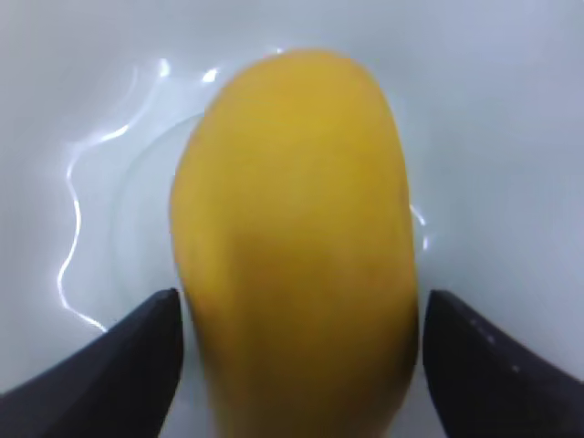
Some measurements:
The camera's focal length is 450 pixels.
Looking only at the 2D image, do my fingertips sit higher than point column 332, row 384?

yes

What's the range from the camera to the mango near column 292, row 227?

9.2 cm

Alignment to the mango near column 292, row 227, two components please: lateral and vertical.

left by 0.3 cm, then up by 3.8 cm

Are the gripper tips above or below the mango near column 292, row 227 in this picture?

below

